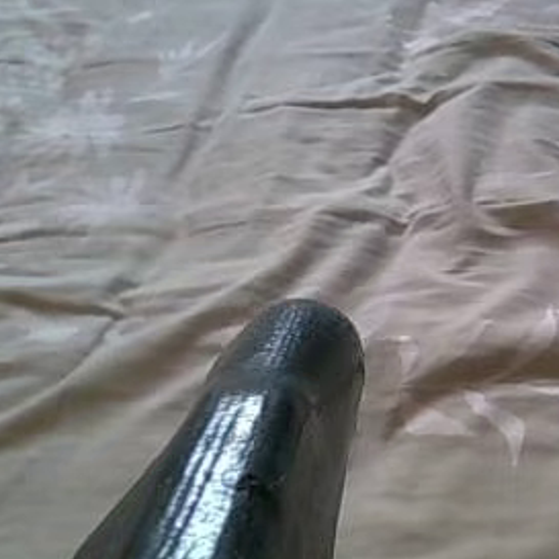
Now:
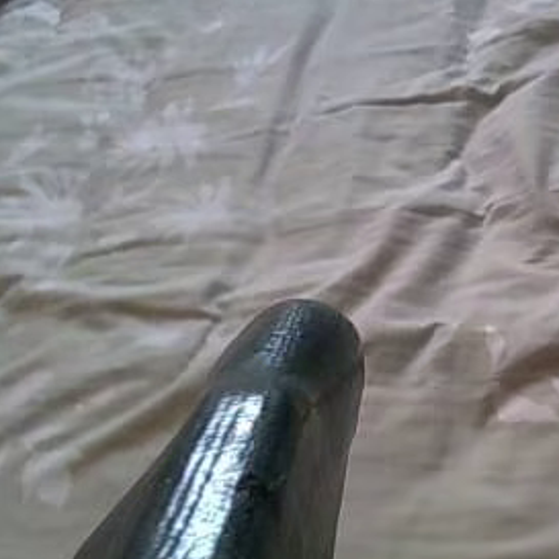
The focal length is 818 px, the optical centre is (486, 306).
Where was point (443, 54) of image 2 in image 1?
[377, 60]
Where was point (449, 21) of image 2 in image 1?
[385, 28]
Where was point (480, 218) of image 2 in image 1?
[402, 225]
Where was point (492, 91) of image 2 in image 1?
[424, 99]
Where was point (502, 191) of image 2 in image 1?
[427, 200]
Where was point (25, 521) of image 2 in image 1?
out of view
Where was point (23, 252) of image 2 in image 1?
out of view
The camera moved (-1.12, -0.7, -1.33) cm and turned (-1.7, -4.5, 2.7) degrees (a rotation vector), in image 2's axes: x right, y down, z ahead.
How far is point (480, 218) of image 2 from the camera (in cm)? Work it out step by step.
Match in image 1: (402, 225)
Lens distortion: small
Corrected for the turn = (402, 225) rotated by (1.7, 4.5, -2.7) degrees = (462, 203)
Parallax in x = 462 - 480 = -18 px
Pixels from centre = 462 - 486 = -24 px
Depth = (focal length * move right - pixels from centre * move ahead) / parallax = (818 * (-1.12) - (-24) * (-1.33)) / (-18) = (-916.16 - 31.92) / (-18) = -948.08 / (-18) = 52.7 cm
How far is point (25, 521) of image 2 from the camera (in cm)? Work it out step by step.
Match in image 1: out of view, so can't triangulate
Estimated depth ≈ 41.7 cm
